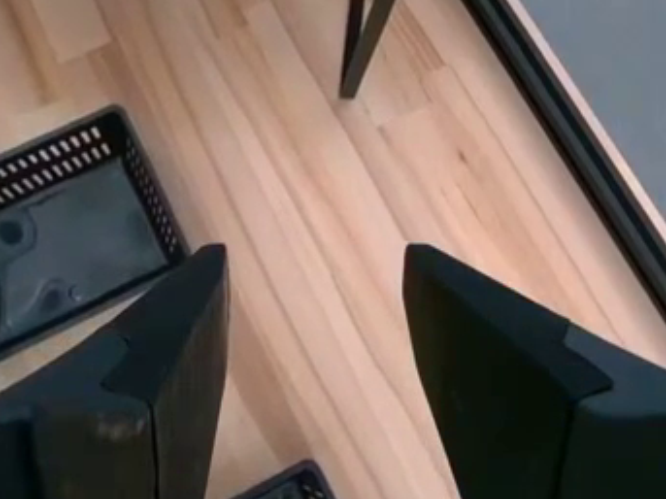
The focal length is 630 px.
the black basket located at (39,233) horizontal side vs hand: left
